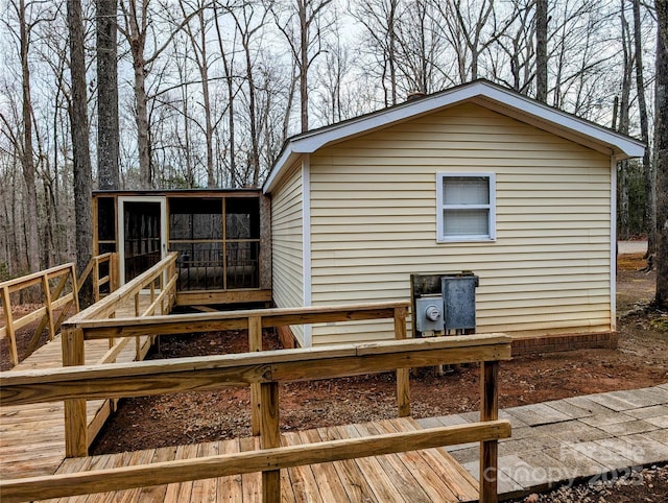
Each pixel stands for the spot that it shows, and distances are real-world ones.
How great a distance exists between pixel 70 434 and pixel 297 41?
18776mm

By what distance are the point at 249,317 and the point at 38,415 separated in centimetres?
211

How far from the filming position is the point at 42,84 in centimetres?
1966

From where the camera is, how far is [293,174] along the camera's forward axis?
630 cm

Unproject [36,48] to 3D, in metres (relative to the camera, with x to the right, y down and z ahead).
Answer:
(-11.49, -7.83, 16.86)

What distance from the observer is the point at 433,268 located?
589cm

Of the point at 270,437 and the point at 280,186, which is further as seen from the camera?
the point at 280,186

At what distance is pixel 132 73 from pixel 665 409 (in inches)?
802

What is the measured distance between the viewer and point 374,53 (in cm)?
1905

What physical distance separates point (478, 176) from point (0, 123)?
72.1 ft

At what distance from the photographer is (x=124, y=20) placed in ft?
46.8

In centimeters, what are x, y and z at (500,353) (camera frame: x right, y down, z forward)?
(86, 53, 227)

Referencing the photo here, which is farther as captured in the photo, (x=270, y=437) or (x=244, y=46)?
(x=244, y=46)

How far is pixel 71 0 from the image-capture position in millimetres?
10461

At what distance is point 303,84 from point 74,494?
18.0 meters

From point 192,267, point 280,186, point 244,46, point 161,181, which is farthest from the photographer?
point 161,181

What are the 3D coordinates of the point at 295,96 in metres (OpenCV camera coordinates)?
(-1.76, -7.14, 20.16)

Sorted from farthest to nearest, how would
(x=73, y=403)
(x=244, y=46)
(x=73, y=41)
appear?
(x=244, y=46)
(x=73, y=41)
(x=73, y=403)

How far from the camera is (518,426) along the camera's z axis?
359 cm

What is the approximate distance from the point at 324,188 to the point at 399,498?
387cm

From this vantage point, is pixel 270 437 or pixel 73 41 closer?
pixel 270 437

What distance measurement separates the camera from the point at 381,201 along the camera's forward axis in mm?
5730

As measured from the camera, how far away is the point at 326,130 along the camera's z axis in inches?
206
